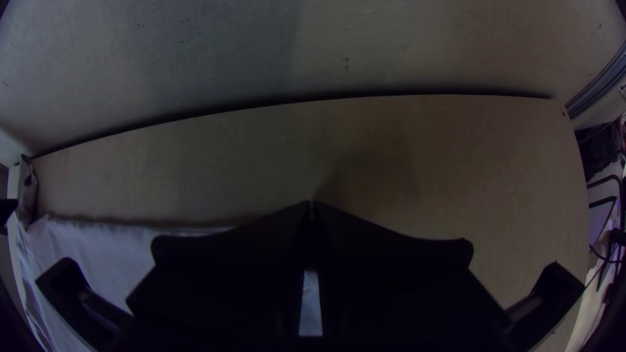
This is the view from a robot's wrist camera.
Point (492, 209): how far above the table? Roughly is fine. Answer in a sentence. It's 0 centimeters up.
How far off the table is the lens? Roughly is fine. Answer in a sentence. It's 12 centimeters up.
